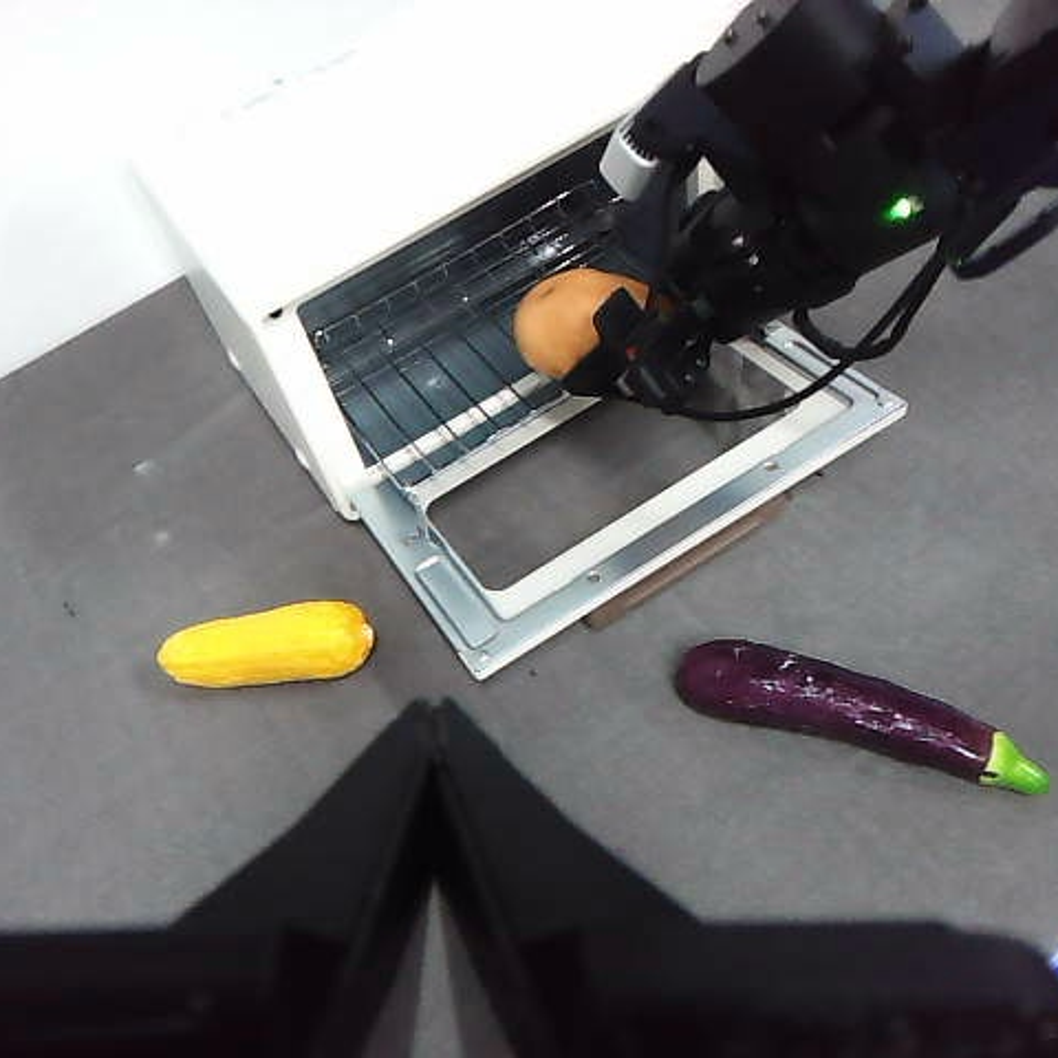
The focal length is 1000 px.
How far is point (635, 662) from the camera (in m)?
0.557
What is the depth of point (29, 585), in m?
0.696
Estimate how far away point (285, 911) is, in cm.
8.0
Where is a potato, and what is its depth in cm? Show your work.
Location: (554, 320)
Edge pixels: (522, 354), (613, 274)
Size in the image = sqrt((613 - 522)^2 + (354 - 274)^2) = 121 px
True size: about 6.5 cm
Distance from the camera = focal length * true size / size in the image = 1000 * 6.5 / 121 = 53.7 cm
